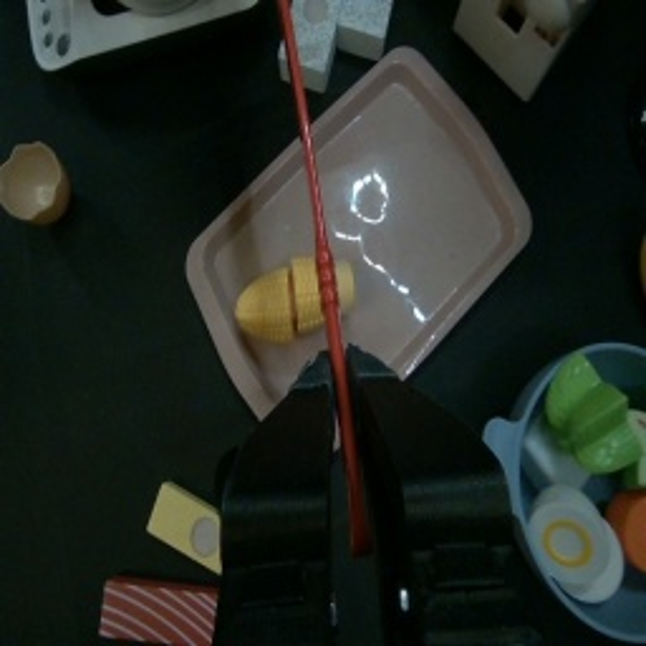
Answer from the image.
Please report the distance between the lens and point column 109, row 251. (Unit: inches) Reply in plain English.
Relative to the camera, point column 109, row 251 sits at a depth of 11.5 in.

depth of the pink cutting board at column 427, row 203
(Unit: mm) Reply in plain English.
The estimated depth of the pink cutting board at column 427, row 203 from the camera is 291 mm.

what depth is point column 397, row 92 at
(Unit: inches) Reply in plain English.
Point column 397, row 92 appears at a camera distance of 12.0 in.

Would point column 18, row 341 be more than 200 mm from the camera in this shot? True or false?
True.

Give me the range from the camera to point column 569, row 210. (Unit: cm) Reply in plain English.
Point column 569, row 210 appears at a camera distance of 29.3 cm.

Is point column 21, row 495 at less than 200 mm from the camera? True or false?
False.

